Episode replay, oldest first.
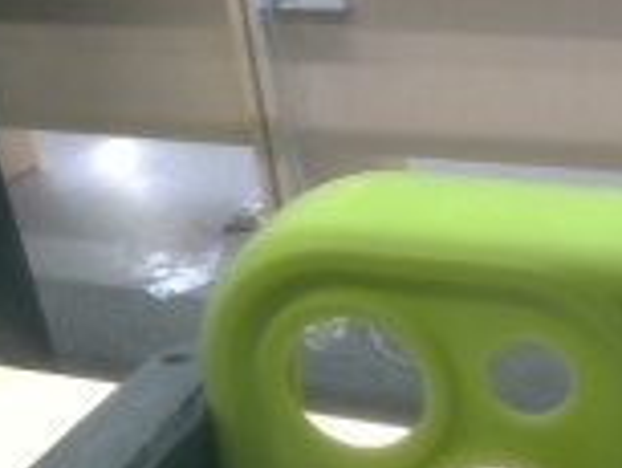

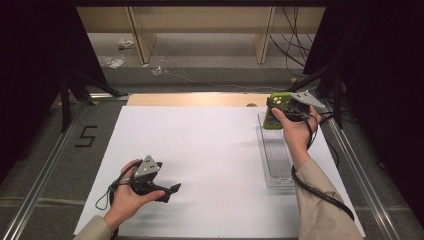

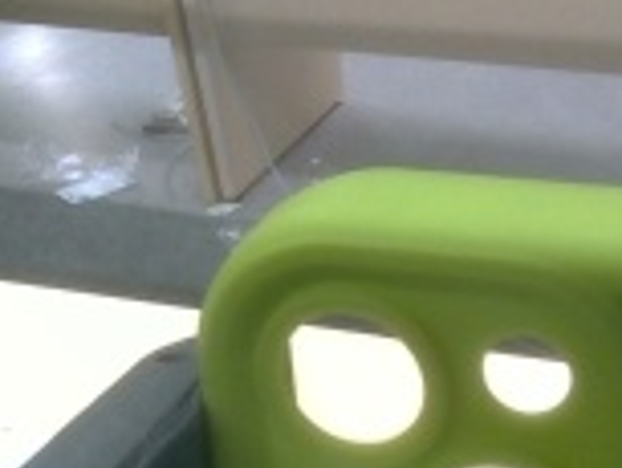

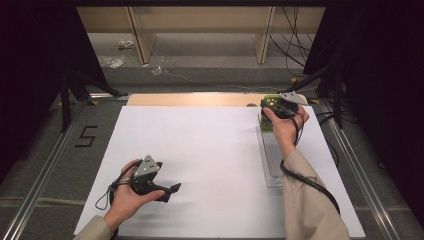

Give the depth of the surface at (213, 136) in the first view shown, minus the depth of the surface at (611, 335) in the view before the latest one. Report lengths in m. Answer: 1.75
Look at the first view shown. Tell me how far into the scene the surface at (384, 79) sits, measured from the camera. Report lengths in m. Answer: 1.60
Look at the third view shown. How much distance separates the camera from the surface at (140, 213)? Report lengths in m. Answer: 1.80
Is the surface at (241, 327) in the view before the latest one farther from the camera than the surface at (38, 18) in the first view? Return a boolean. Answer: false
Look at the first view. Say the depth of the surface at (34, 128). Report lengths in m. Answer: 2.00
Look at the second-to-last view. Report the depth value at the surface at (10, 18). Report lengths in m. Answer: 1.80
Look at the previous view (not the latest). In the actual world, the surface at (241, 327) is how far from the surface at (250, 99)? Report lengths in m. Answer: 1.75
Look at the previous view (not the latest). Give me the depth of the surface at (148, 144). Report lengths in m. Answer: 2.08
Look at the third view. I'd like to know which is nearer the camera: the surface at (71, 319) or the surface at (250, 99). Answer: surface at (71, 319)
